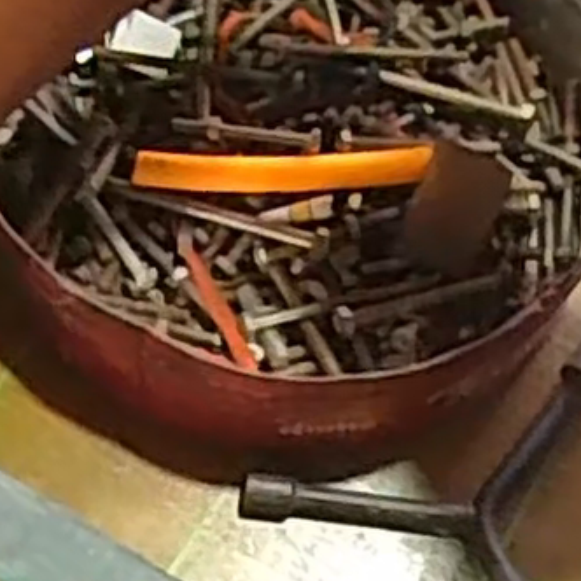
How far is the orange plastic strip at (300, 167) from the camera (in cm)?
49.1
